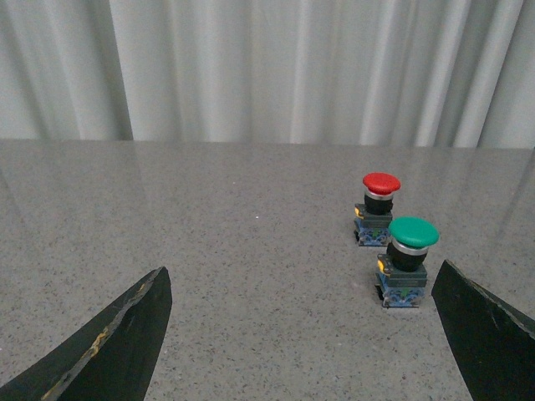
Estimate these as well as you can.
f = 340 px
Quick one: the red button at (379, 183) wider than 0.05 m?
[1] No
[2] Yes
Answer: 1
The spot occupied by the red button at (379, 183) is where the green button at (413, 231) needs to end up; what move in the camera's left/right, up/down and forward/back directions gets it there?
[1] 0.00 m to the left, 0.04 m down, 0.08 m forward
[2] 0.00 m to the left, 0.04 m up, 0.08 m forward
Answer: 2
